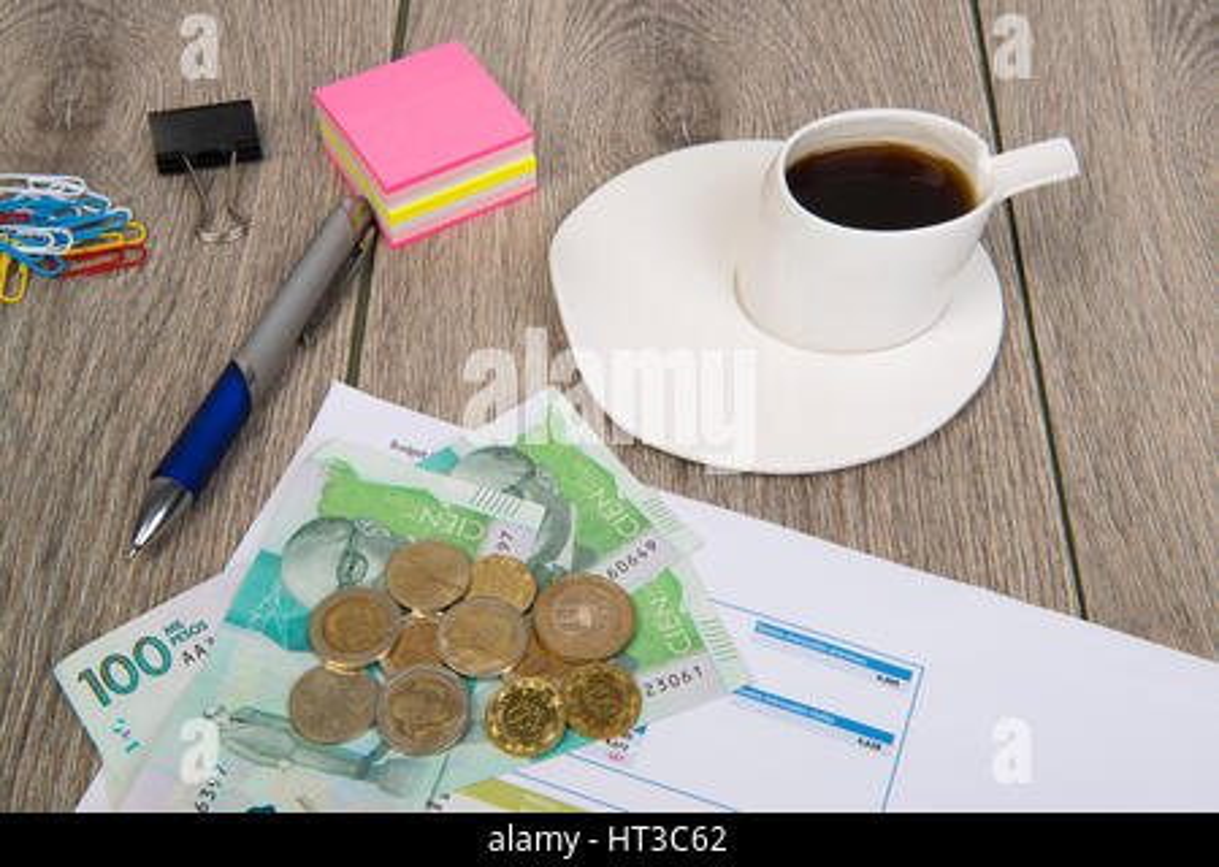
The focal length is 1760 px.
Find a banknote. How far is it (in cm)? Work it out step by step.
Pixel: (559, 545)
Edges: (125, 762), (667, 513)
Apparent span = √((667 − 125)² + (762 − 513)²) = 596 px
Actual span ≈ 16.6 cm
Depth = focal length × actual span ÷ apparent span = 1760 × 16.6 ÷ 596 = 49.0 cm
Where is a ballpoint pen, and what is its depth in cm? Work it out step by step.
Pixel: (253, 369)
Edges: (128, 556), (367, 201)
Apparent span = √((367 − 128)² + (556 − 201)²) = 428 px
Actual span ≈ 12.4 cm
Depth = focal length × actual span ÷ apparent span = 1760 × 12.4 ÷ 428 = 51.0 cm
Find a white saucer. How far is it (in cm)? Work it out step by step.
Pixel: (708, 337)
Edges: (551, 245), (946, 418)
Apparent span = √((946 − 551)² + (418 − 245)²) = 431 px
Actual span ≈ 12.7 cm
Depth = focal length × actual span ÷ apparent span = 1760 × 12.7 ÷ 431 = 51.9 cm
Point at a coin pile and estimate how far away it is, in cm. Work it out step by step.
Pixel: (467, 643)
Edges: (302, 675), (621, 651)
Apparent span = √((621 − 302)² + (675 − 651)²) = 320 px
Actual span ≈ 8.7 cm
Depth = focal length × actual span ÷ apparent span = 1760 × 8.7 ÷ 320 = 47.8 cm
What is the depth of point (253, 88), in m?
0.59
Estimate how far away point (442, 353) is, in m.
0.53
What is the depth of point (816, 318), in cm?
50.3
